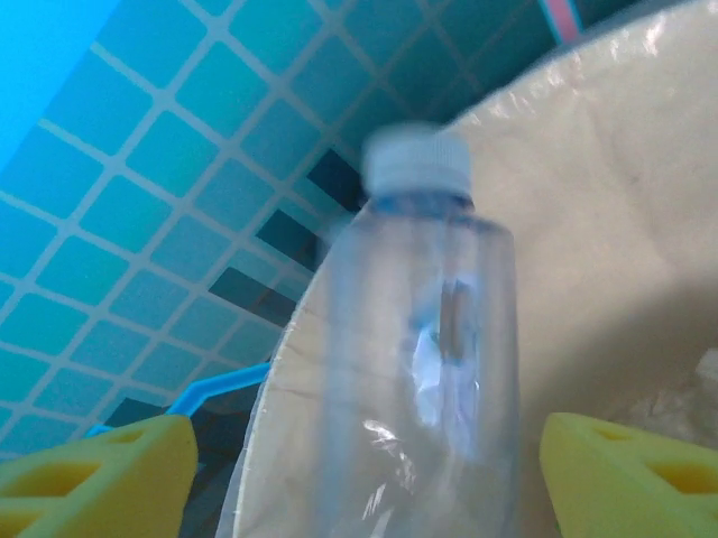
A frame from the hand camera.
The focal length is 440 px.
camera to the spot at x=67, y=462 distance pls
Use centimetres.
7.0 centimetres

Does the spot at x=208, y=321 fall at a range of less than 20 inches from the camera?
yes

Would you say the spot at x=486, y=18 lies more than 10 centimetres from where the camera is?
yes

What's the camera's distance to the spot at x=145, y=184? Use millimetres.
204 millimetres

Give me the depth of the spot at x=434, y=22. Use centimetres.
21.5 centimetres

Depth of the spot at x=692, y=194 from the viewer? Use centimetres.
17.7 centimetres

